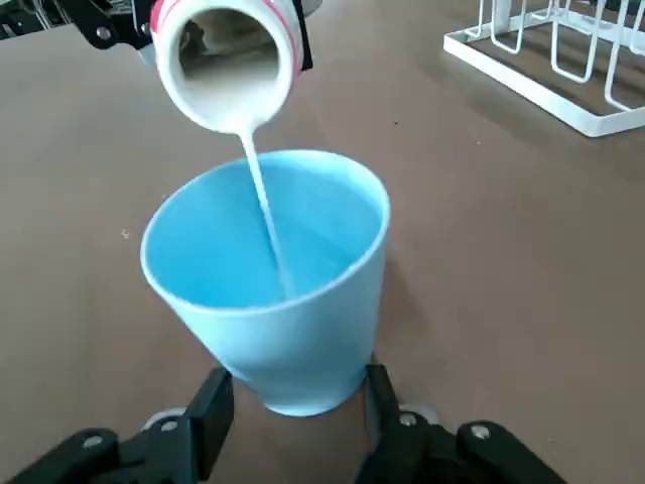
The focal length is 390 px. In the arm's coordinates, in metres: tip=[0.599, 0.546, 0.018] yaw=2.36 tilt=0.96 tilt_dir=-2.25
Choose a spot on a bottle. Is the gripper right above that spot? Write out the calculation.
Bottle: pixel (229, 54)
Spot straight below the gripper: (307, 394)
Error right in the image ≈ -0.007 m
Error up in the image ≈ 0.066 m
Image right, in the arm's axes = (cos(yaw), sin(yaw)) = (cos(2.36), sin(2.36)) = (-0.710, 0.704)
Image up, in the arm's axes = (-sin(yaw), cos(yaw)) = (-0.704, -0.710)
Move = error right × image right + error up × image up = -0.007 × (-0.710, 0.704) + 0.066 × (-0.704, -0.710) = (-0.041, -0.052) m
Target = tip + move = (0.599, 0.546) + (-0.041, -0.052) = (0.558, 0.494) m
Distance to move = √((-0.041)² + (-0.052)²) = 0.066 m
Lined up (within 0.02 m)? 0.066 ≥ 0.02, so no
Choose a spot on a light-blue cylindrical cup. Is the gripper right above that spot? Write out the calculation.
Light-blue cylindrical cup: pixel (298, 348)
Spot straight below the gripper: (307, 394)
Error right in the image ≈ 0.011 m (measured in the arm's xy plane; from this camera angle, the point appears left of the landing spot)
Error up in the image ≈ -0.020 m (measured in the arm's xy plane; from this camera angle, the point appears above the landing spot)
Image right, in the arm's axes = (cos(yaw), sin(yaw)) = (cos(2.36), sin(2.36)) = (-0.710, 0.704)
Image up, in the arm's axes = (-sin(yaw), cos(yaw)) = (-0.704, -0.710)
Move = error right × image right + error up × image up = 0.011 × (-0.710, 0.704) + (-0.020) × (-0.704, -0.710) = (0.006, 0.022) m
Target = tip + move = (0.599, 0.546) + (0.006, 0.022) = (0.605, 0.568) m
Distance to move = √(0.006² + 0.022²) = 0.023 m
Lined up (within 0.02 m)? 0.023 ≥ 0.02, so no
